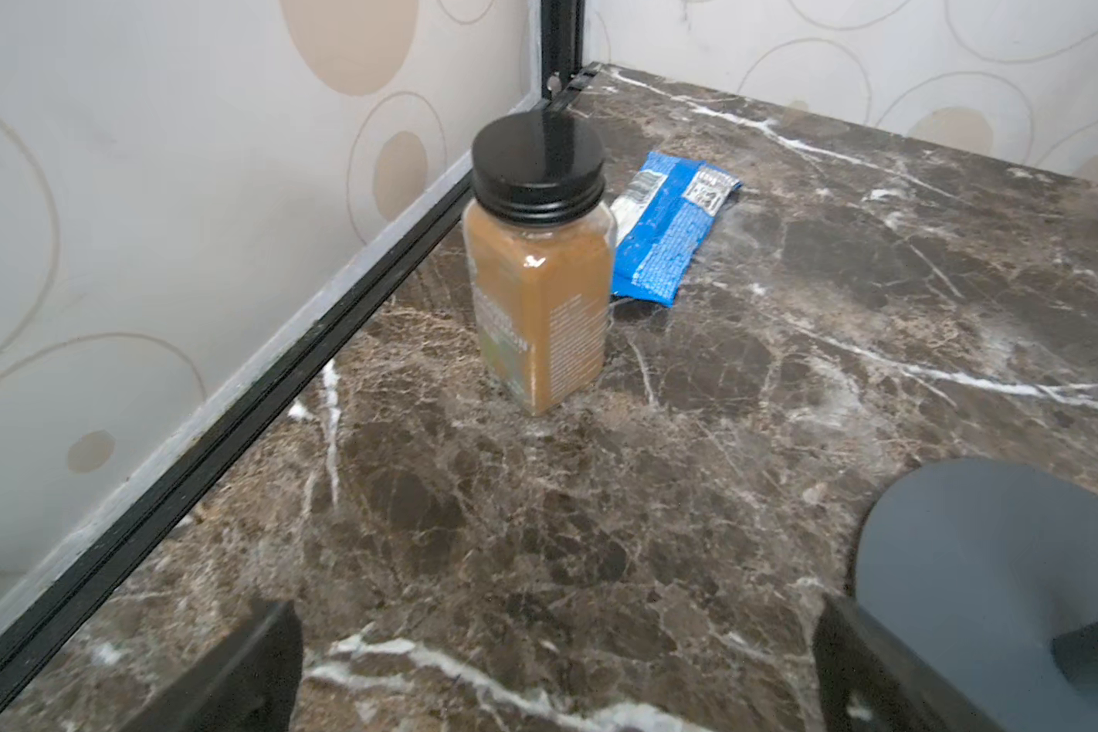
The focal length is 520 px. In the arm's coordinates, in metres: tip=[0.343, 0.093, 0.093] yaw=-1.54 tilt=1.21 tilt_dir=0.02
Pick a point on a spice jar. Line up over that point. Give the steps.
Spice jar: at (539, 289)
Where the gripper would land: (548, 714)
Error right in the image ≈ -0.005 m
Error up in the image ≈ 0.098 m
Image right, in the arm's axes = (cos(yaw), sin(yaw)) = (cos(-1.54), sin(-1.54)) = (0.031, -1.000)
Image up, in the arm's axes = (-sin(yaw), cos(yaw)) = (1.000, 0.031)
Move = error right * image right + error up * image up = -0.005 * (0.031, -1.000) + 0.098 * (1.000, 0.031) = (0.098, 0.008) m
New position = tip + move = (0.343, 0.093) + (0.098, 0.008) = (0.441, 0.101) m
Distance to move = sqrt(0.098^2 + 0.008^2) = 0.098 m
Already lined up (within 0.02 m)? 0.098 >= 0.02, so no
